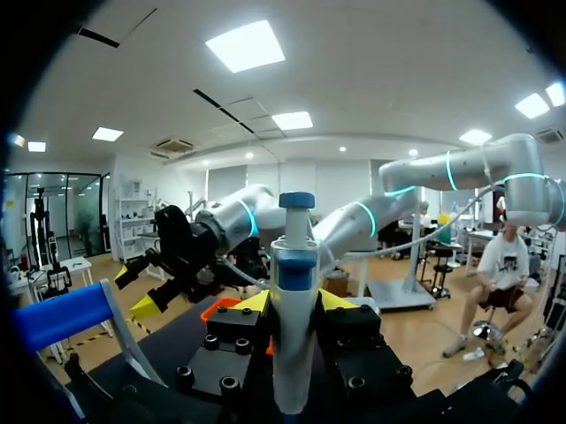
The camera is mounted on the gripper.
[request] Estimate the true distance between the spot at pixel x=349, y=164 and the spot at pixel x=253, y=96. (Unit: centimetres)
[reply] Around 355.9 cm, point to point.
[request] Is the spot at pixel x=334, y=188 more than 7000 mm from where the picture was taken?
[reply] No.
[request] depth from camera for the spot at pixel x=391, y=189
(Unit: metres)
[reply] That's 0.479 m.
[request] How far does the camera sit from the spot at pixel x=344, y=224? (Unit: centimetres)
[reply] Roughly 38.8 cm.
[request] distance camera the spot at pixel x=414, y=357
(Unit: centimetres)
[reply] 95.3 cm or so.
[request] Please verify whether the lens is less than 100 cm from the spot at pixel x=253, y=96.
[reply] No.
